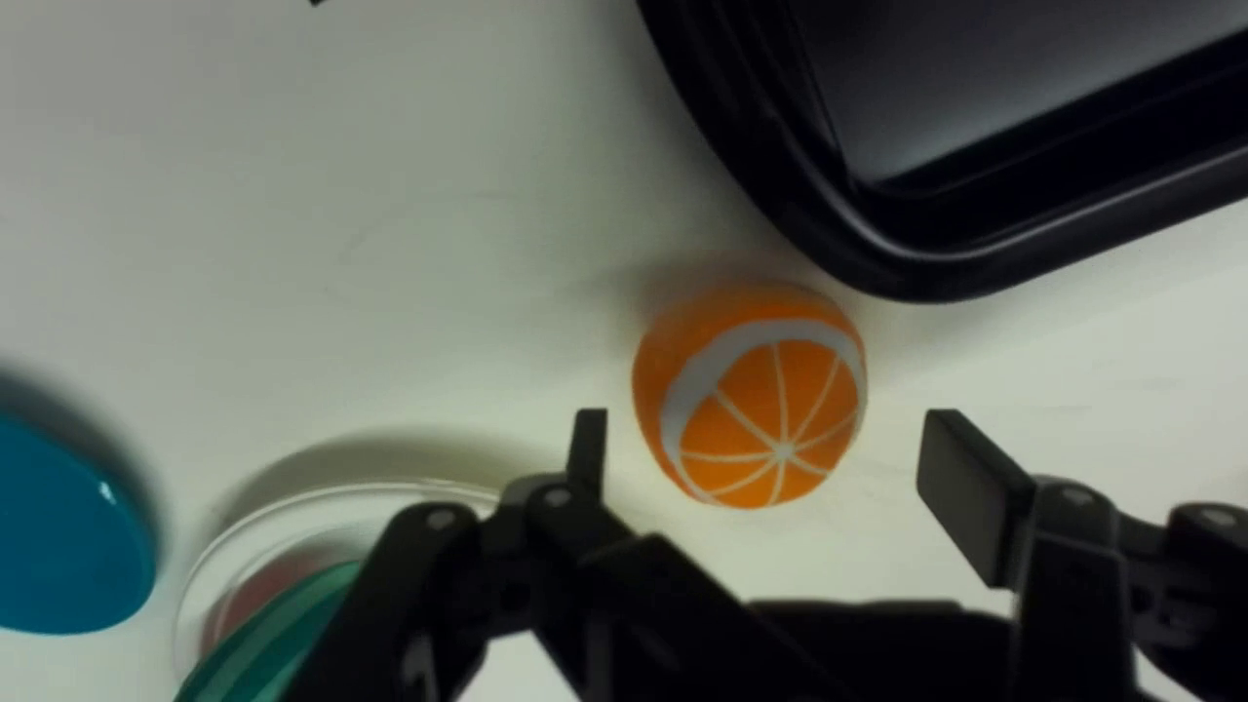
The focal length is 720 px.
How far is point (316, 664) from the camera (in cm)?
8.4
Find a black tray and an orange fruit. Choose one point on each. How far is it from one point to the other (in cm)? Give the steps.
Black tray: pixel (986, 98), depth: about 16.2 cm
Orange fruit: pixel (755, 405), depth: about 15.8 cm
Offset in the image plane: about 8.7 cm
Depth offset = 16.2 - 15.8 = 0.4 cm
Straight-line distance = sqrt(offset in the image plane^2 + depth offset^2) = sqrt(8.7^2 + 0.4^2) = 8.7 cm
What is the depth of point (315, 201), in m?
0.18
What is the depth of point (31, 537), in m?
0.23
